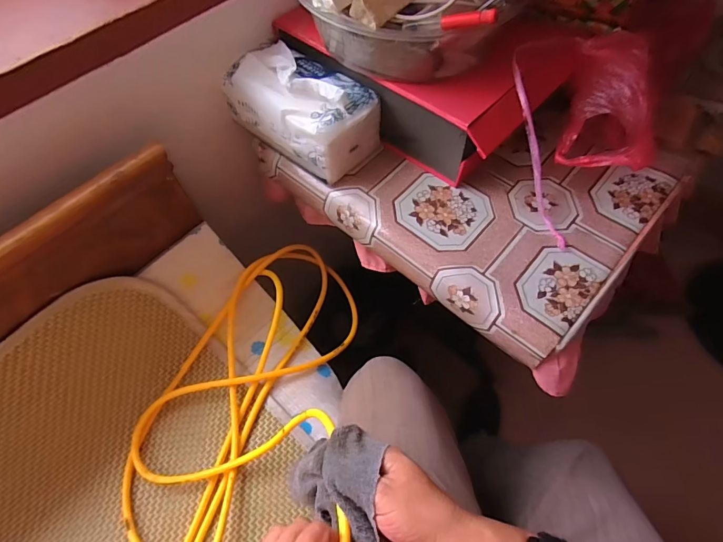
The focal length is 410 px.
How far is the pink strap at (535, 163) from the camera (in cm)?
42.1
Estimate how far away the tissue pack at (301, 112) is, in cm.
47.5
